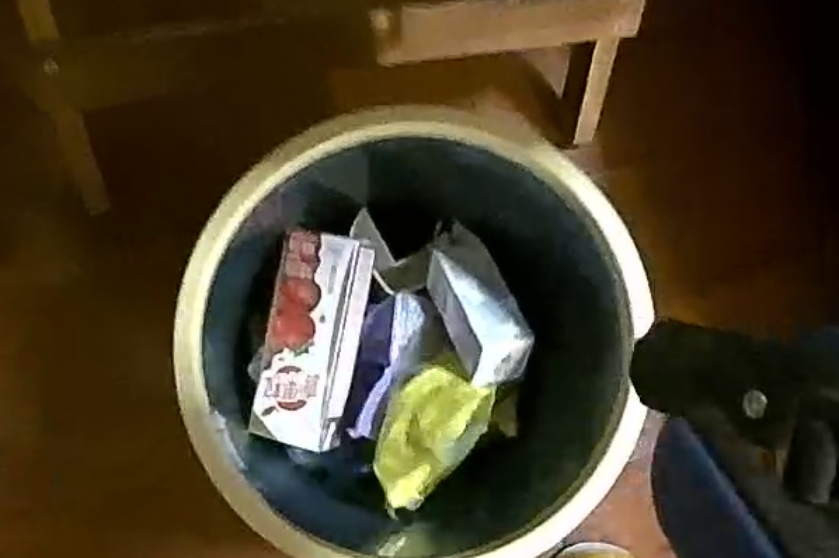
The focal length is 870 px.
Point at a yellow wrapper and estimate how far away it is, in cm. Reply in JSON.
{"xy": [437, 417], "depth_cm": 50.6}
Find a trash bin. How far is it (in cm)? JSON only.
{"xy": [522, 492], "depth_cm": 44.6}
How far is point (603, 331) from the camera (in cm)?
44.1
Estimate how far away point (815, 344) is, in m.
0.13
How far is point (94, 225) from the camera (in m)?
0.65
